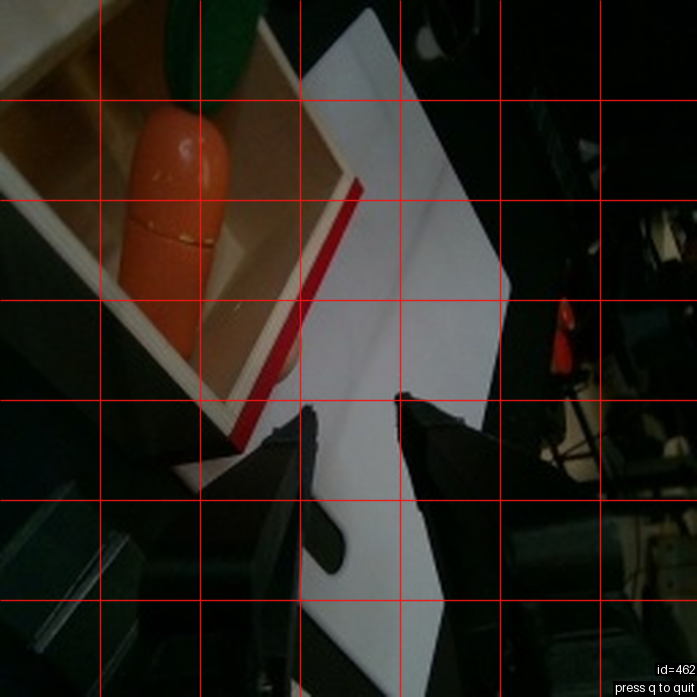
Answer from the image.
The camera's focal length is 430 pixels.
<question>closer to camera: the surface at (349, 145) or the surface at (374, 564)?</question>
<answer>The surface at (374, 564)</answer>
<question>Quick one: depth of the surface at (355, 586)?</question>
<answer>0.278 meters</answer>
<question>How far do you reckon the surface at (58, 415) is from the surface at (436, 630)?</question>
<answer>0.273 meters</answer>
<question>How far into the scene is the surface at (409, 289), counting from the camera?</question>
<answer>0.368 meters</answer>
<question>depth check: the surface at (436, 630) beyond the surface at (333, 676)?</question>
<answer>Yes</answer>
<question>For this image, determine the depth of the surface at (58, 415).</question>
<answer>0.188 meters</answer>
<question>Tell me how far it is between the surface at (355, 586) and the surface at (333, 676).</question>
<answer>0.041 meters</answer>
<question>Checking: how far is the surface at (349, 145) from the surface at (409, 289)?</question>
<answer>0.102 meters</answer>
